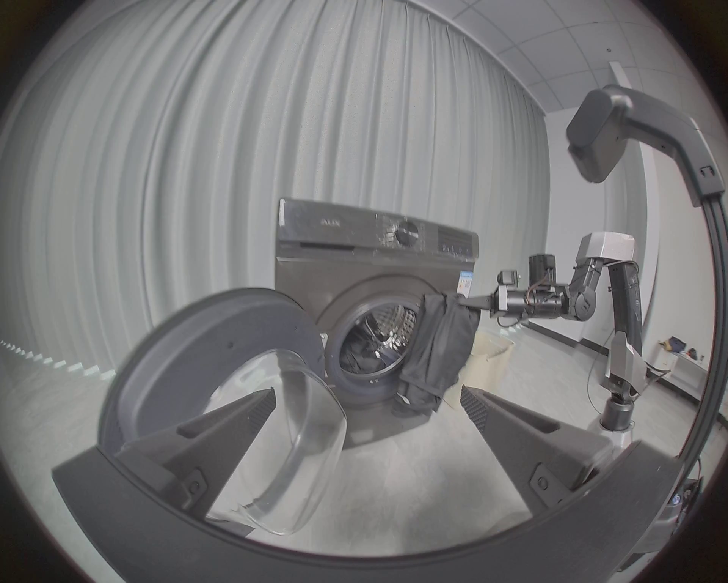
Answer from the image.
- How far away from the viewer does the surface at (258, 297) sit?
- 22.2 cm
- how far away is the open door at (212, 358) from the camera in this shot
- 15.7 cm
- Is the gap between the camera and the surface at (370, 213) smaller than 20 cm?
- No
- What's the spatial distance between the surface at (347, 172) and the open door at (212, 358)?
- 97.4 cm
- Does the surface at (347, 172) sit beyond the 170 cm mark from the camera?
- No
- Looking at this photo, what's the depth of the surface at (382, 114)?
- 84.5 cm
